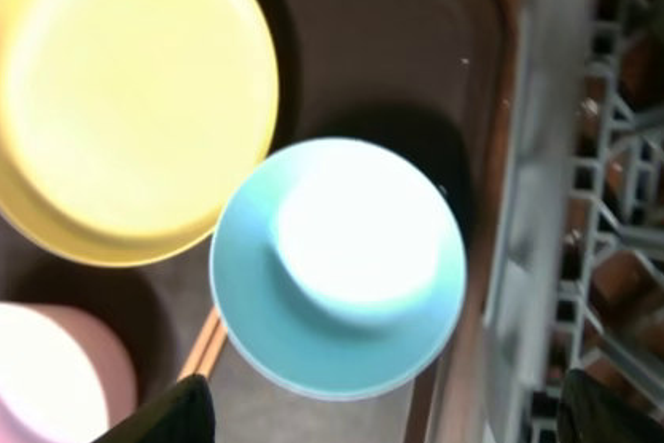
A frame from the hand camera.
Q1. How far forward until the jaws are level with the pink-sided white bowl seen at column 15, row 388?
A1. 15.9 cm.

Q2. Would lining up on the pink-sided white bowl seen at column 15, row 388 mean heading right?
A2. Nope.

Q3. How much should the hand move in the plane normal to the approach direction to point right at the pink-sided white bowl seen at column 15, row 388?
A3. 21.1 cm to the left, 13.6 cm down.

